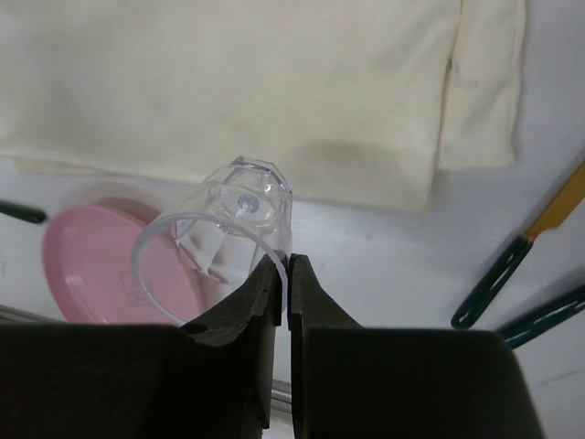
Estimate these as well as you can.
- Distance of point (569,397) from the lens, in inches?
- ~10.0 in
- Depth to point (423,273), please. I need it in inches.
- ~10.2 in
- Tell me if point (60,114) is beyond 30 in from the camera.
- no
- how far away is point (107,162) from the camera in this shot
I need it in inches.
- ~12.2 in
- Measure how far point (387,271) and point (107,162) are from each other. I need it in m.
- ~0.252 m
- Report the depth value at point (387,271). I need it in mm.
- ~270 mm
